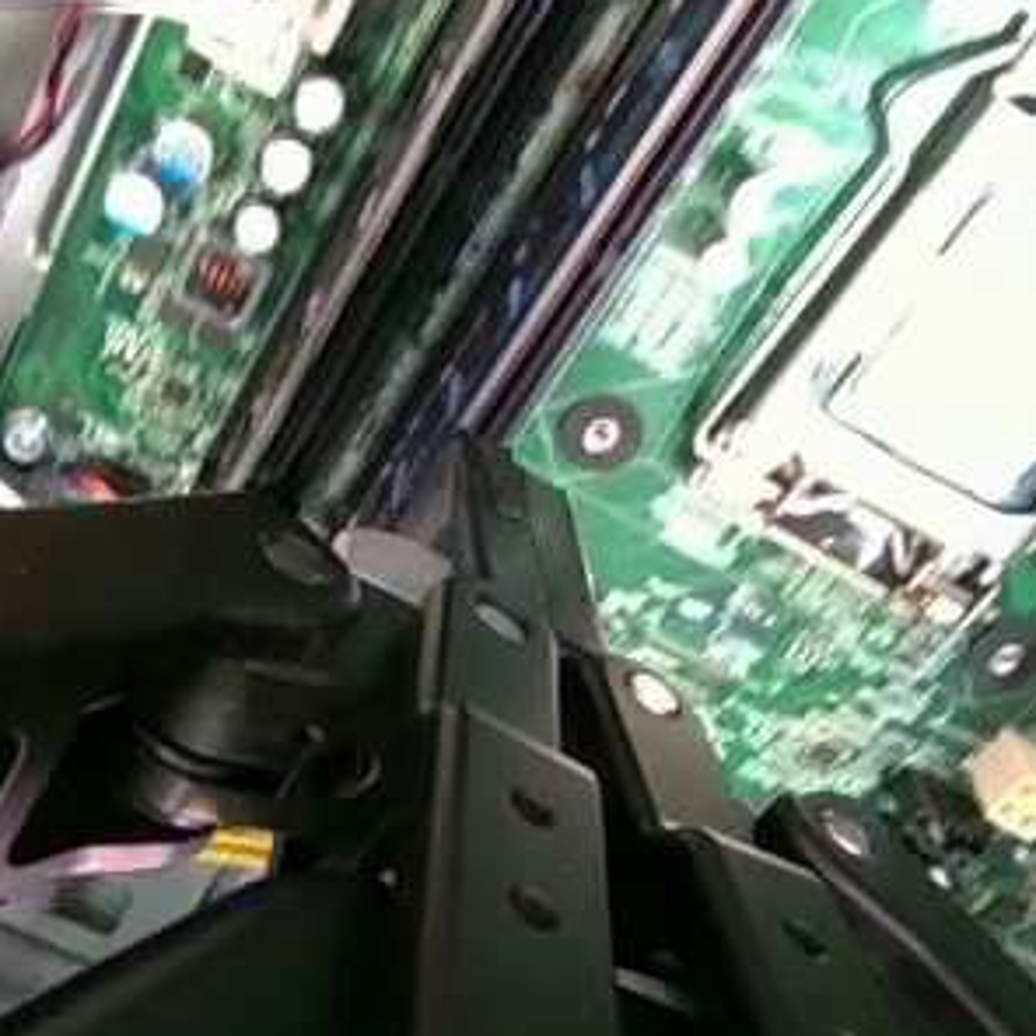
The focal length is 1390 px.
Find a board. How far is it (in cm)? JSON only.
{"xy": [131, 383], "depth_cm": 20.4}
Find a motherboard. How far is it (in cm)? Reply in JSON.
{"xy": [1020, 428], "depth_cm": 19.1}
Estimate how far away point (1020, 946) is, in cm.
25.1
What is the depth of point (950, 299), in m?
0.182
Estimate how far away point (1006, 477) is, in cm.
19.5
